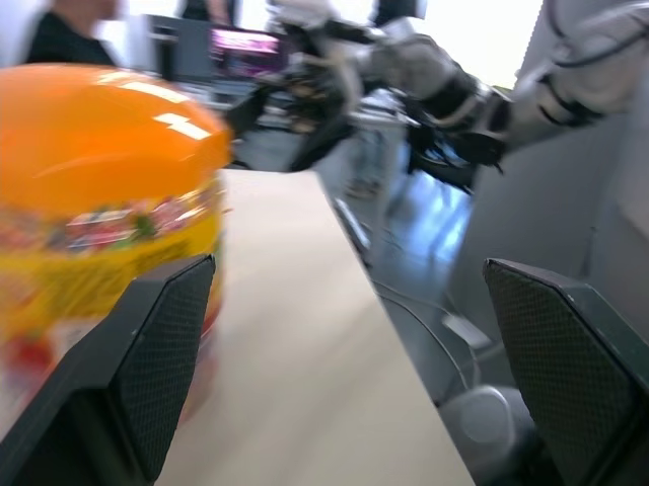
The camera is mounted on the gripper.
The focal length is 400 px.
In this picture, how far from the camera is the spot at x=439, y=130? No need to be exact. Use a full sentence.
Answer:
The distance from the camera to the spot at x=439, y=130 is 45 centimetres.
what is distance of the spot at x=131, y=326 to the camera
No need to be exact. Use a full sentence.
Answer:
The spot at x=131, y=326 sits 6 centimetres from the camera.
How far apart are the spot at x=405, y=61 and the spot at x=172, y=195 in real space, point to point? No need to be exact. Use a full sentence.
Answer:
The 3D distance between the spot at x=405, y=61 and the spot at x=172, y=195 comes to 30 centimetres.
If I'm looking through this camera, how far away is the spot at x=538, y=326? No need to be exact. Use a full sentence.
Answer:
Judging by eye, the spot at x=538, y=326 is 8 centimetres from the camera.
